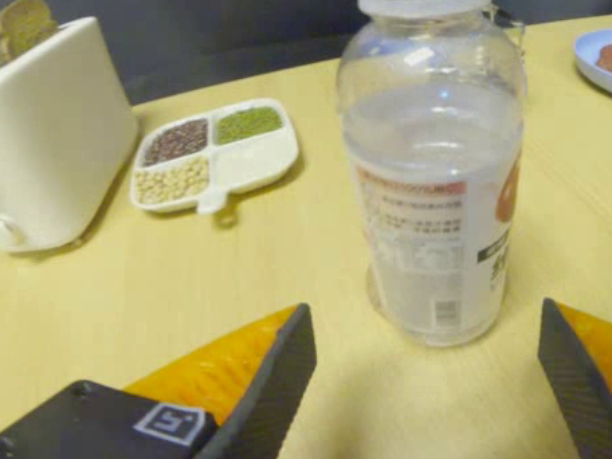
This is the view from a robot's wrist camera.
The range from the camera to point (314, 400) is 21.0 centimetres.
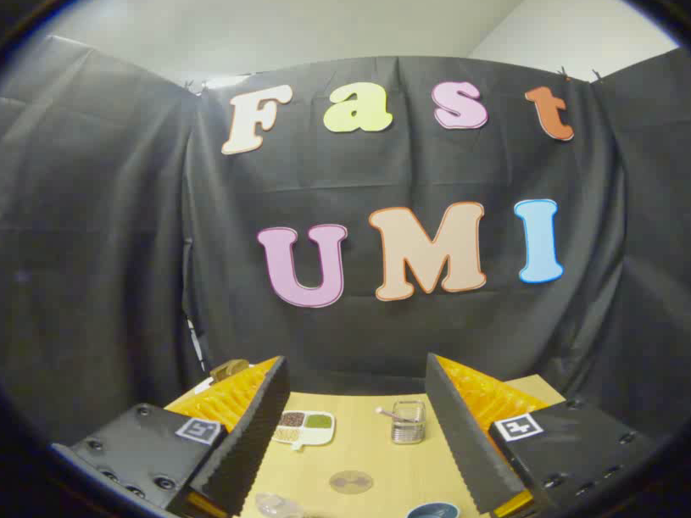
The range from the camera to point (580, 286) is 64.5 centimetres.
